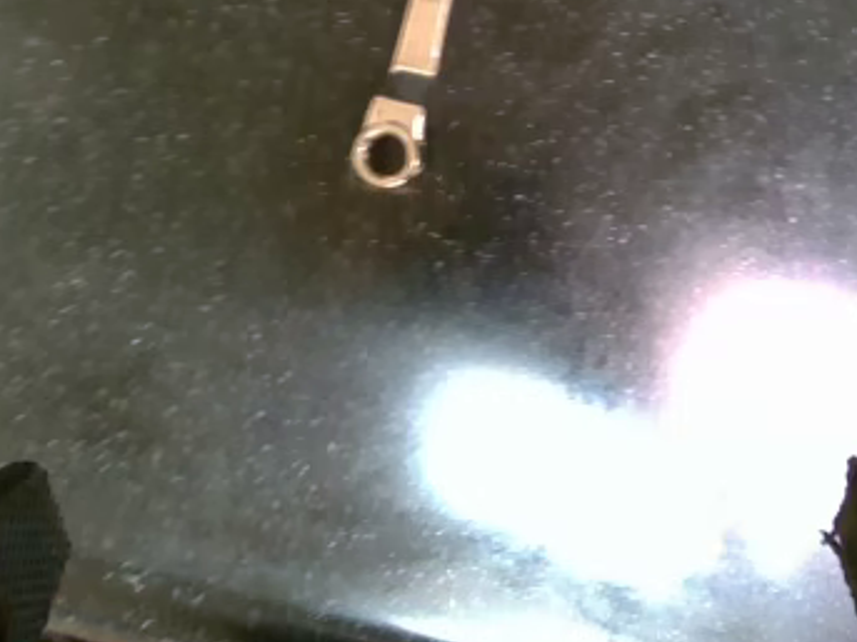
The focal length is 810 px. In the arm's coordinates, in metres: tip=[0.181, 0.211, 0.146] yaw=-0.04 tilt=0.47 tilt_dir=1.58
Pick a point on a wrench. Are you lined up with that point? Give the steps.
Wrench: at (388, 146)
Going straight down, the gripper lands at: (473, 337)
Offset right in the picture ≈ -0.026 m
Offset up in the picture ≈ 0.055 m
Picture right, in the arm's axes = (cos(yaw), sin(yaw)) = (cos(-0.04), sin(-0.04)) = (0.999, -0.040)
Picture up, in the arm's axes = (-sin(yaw), cos(yaw)) = (0.040, 0.999)
Move = offset right * picture right + offset up * picture up = -0.026 * (0.999, -0.040) + 0.055 * (0.040, 0.999) = (-0.024, 0.056) m
Goal = tip + move = (0.181, 0.211) + (-0.024, 0.056) = (0.157, 0.267) m
Distance to move = sqrt((-0.024)^2 + 0.056^2) = 0.061 m
Lined up (within 0.02 m)? 0.061 >= 0.02, so no
